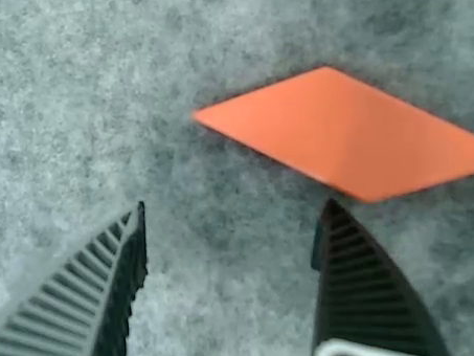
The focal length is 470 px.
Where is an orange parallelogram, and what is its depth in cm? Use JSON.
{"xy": [353, 133], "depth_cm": 11.4}
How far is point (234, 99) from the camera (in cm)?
11.7
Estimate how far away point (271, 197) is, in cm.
12.5
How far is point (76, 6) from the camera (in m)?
0.124
